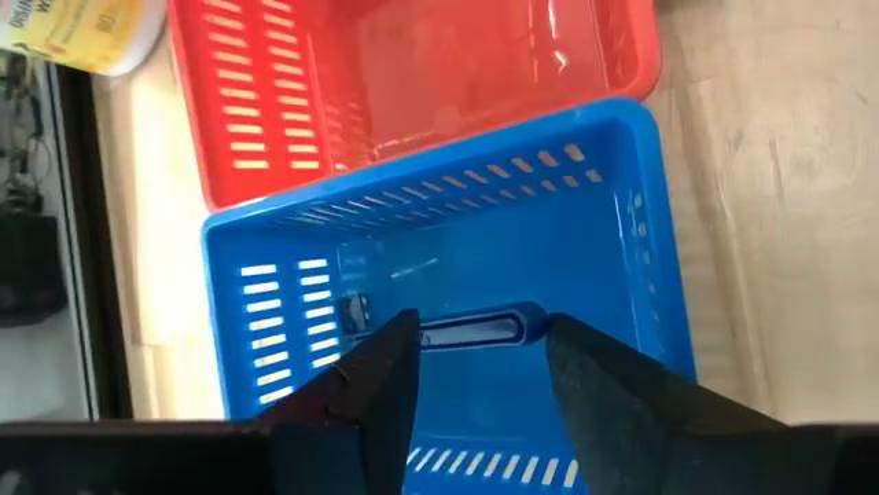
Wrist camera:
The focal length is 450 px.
Q: how far are the fingertips from the blue basket located at (514, 219) in meters? Answer: 0.065 m
